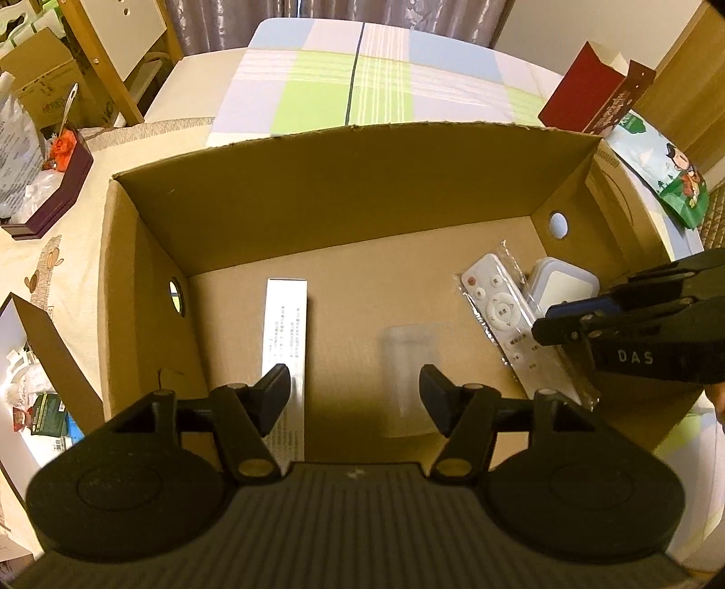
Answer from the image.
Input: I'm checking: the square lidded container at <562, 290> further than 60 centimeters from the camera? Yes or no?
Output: No
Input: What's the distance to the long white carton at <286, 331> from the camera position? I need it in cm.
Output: 20.4 centimeters
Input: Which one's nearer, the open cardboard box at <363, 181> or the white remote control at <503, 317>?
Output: The open cardboard box
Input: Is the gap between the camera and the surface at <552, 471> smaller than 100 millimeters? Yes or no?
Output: Yes
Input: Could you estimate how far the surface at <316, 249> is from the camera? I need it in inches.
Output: 10.6 inches
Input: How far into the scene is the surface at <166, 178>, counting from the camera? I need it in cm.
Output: 14.3 centimeters
